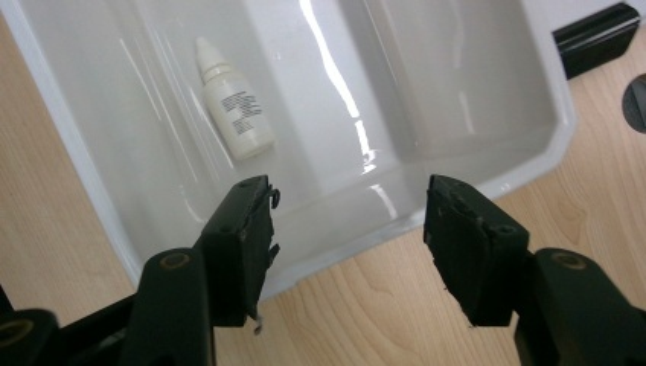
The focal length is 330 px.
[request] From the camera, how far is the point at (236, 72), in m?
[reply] 0.237 m
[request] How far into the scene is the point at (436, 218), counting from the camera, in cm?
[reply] 9.3 cm
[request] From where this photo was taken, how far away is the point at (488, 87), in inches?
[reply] 6.5 in
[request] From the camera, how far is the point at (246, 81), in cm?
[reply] 23.8 cm
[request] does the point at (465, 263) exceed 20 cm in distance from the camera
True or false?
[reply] false
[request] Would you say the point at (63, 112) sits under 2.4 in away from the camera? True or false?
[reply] false
